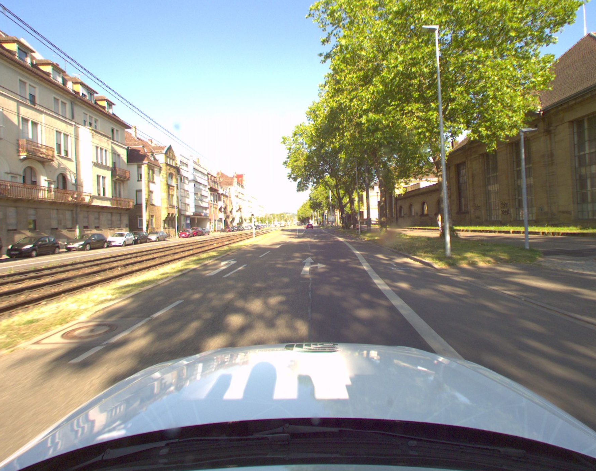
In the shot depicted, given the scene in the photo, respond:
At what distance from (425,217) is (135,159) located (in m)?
44.1

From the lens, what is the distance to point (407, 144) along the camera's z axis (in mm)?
15542

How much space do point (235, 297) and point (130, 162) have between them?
2009 inches

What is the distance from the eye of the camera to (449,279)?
30.3ft

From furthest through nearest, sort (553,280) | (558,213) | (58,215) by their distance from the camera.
1. (58,215)
2. (558,213)
3. (553,280)

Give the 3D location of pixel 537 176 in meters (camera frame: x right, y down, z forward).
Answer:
(17.20, -4.23, 22.87)

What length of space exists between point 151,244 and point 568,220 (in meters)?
40.5

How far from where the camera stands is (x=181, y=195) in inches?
2607

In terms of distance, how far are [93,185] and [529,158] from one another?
4174cm

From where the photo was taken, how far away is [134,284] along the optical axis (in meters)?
9.01

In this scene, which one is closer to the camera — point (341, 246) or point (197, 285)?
point (197, 285)

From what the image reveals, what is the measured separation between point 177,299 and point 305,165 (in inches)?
1838

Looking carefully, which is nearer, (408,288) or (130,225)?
(408,288)

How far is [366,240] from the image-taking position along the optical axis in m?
28.0

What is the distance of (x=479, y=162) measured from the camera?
30042mm

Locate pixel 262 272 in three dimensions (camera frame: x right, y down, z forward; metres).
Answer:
(-1.17, 1.20, 11.05)

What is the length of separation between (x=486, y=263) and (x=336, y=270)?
5023mm

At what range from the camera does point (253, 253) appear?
18902 mm

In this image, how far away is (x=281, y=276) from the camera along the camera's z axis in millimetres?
10155

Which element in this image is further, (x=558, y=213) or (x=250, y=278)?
(x=558, y=213)

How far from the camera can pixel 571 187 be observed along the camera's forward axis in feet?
66.7

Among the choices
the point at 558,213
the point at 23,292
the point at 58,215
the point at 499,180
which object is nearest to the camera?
the point at 23,292

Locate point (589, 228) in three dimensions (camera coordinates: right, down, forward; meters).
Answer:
(16.22, -0.42, 17.75)
